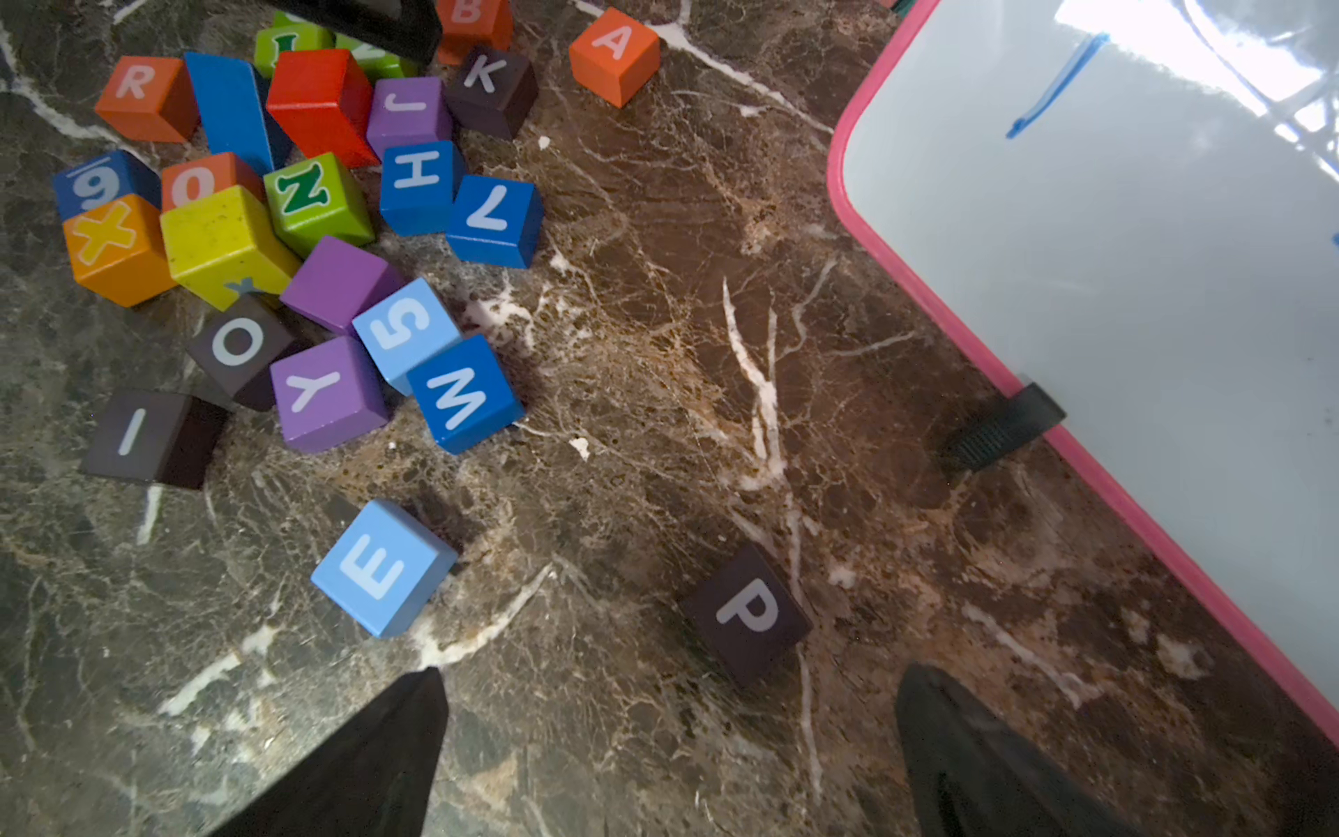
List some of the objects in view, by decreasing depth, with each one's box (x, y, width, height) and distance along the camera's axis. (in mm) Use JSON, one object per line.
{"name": "orange letter block", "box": [569, 8, 91, 99], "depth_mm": 208}
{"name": "orange letter block", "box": [95, 56, 104, 87], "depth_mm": 204}
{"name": "purple letter block", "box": [366, 77, 86, 83], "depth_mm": 201}
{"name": "light blue block", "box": [185, 52, 107, 124], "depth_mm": 197}
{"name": "light blue block", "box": [380, 142, 86, 94], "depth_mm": 190}
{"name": "light blue block", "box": [446, 176, 98, 93], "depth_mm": 184}
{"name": "red block", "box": [266, 49, 113, 119], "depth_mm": 184}
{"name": "green letter block", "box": [264, 153, 111, 105], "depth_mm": 182}
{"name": "purple letter block", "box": [280, 236, 124, 99], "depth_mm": 177}
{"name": "yellow block", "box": [63, 194, 113, 114], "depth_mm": 177}
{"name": "light blue block", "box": [353, 278, 108, 117], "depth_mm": 172}
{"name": "yellow block", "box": [161, 186, 140, 124], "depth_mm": 165}
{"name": "purple letter block", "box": [271, 336, 117, 117], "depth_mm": 164}
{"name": "light blue block", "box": [409, 335, 115, 120], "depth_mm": 164}
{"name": "black letter block", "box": [80, 389, 149, 100], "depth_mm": 161}
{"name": "light blue block", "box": [311, 499, 146, 139], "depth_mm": 148}
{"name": "black letter block", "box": [681, 543, 130, 143], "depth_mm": 143}

